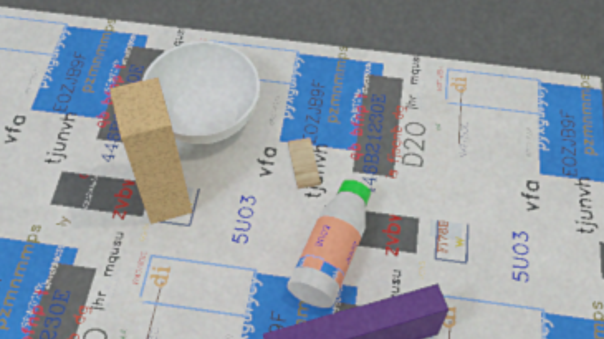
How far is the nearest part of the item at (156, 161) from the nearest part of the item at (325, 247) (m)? 0.115
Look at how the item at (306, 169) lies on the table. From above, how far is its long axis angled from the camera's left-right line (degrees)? 79
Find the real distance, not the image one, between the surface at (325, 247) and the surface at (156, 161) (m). 0.162
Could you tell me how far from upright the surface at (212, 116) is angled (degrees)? 90
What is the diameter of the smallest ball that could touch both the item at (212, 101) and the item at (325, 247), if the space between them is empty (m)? 0.109
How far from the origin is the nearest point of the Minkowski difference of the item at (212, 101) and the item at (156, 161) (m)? 0.011
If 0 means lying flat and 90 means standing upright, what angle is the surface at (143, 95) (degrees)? 0
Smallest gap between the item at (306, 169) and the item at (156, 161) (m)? 0.102
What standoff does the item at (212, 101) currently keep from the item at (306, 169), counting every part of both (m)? 0.045
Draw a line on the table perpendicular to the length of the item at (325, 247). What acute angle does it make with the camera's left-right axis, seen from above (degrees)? 22
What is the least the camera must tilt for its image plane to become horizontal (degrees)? 31
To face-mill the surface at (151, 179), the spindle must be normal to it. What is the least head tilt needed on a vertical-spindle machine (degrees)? 90
